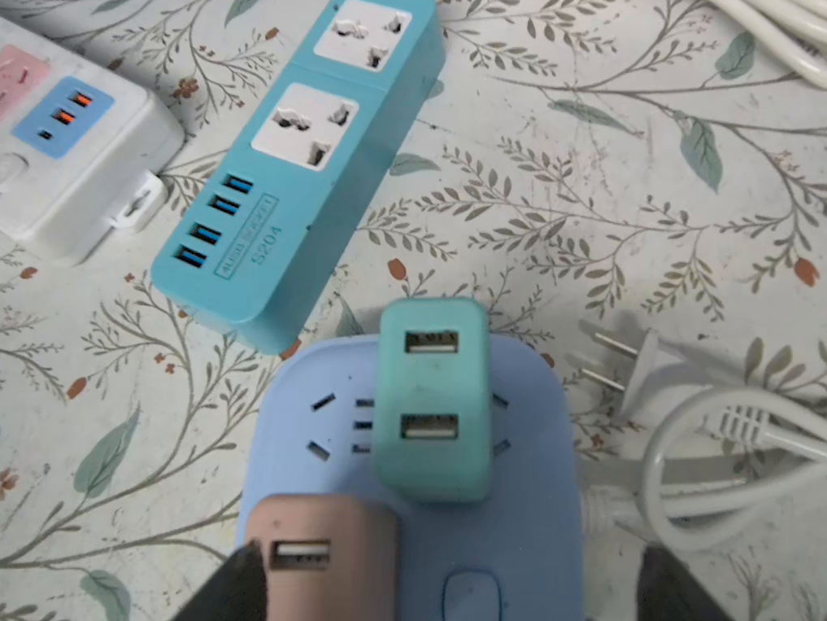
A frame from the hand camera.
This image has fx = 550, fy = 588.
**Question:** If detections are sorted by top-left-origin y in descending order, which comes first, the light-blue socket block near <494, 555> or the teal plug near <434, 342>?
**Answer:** the light-blue socket block

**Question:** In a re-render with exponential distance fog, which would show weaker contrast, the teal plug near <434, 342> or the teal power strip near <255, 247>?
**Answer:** the teal power strip

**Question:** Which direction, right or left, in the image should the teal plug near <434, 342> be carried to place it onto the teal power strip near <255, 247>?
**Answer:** left

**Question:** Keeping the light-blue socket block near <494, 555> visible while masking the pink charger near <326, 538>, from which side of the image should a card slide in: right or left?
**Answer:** left

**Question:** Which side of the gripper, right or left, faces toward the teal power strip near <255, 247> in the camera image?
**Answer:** left

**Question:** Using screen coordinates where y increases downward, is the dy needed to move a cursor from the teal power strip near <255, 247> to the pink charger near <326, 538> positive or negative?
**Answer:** positive

